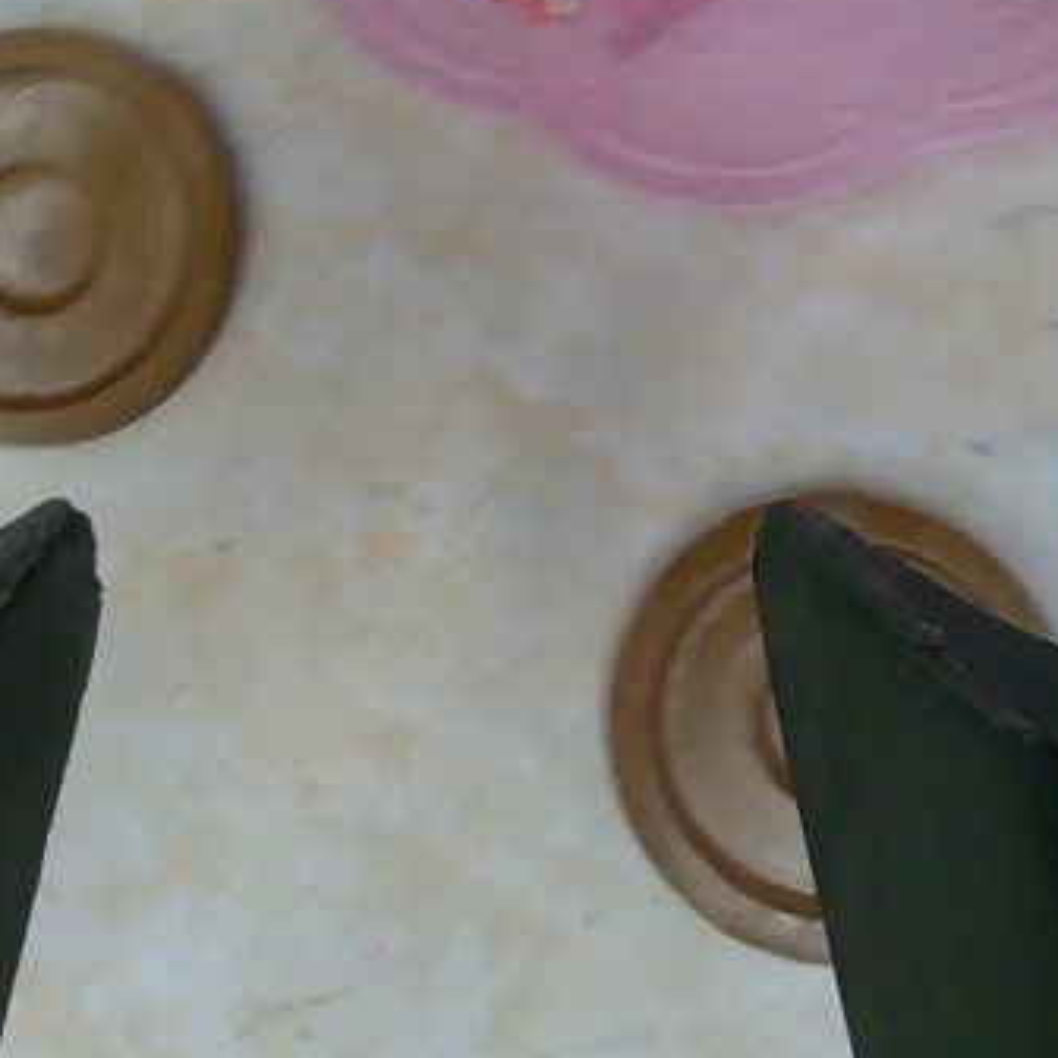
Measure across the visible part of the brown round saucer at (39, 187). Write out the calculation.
True size ~ 10.6 cm
Edge pixels: (37, 33), (37, 442)
Size in pixels = 442 - 33 = 409 px
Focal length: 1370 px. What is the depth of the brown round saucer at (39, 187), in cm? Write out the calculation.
Distance = focal length * true size / size in pixels = 1370 * 10.6 / 409 = 35.5 cm
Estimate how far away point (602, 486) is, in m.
0.34
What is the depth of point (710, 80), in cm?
33.6
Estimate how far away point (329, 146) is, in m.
0.35
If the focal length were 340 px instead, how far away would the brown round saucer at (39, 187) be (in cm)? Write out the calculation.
Distance = focal length * true size / size in pixels = 340 * 10.6 / 409 = 8.8 cm
